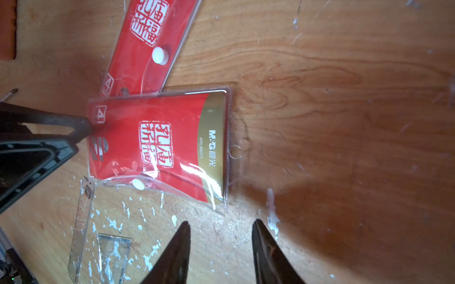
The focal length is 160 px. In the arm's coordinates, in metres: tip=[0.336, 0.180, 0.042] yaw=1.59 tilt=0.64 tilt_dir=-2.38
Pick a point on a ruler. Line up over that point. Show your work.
Ruler: pixel (87, 188)
Going straight down, the gripper lands at: (239, 210)
Error right in the image: about -0.219 m
Error up in the image: about -0.016 m (as if seen from straight overhead; perspective puts the point's pixel above the landing spot)
Image right, in the arm's axes = (cos(yaw), sin(yaw)) = (cos(1.59), sin(1.59)) = (-0.019, 1.000)
Image up, in the arm's axes = (-sin(yaw), cos(yaw)) = (-1.000, -0.019)
Move = error right * image right + error up * image up = -0.219 * (-0.019, 1.000) + (-0.016) * (-1.000, -0.019) = (0.020, -0.219) m
New position = tip + move = (0.336, 0.180) + (0.020, -0.219) = (0.356, -0.039) m
Distance to move = sqrt(0.020^2 + (-0.219)^2) = 0.220 m
Already lined up (within 0.02 m)? 0.220 >= 0.02, so no
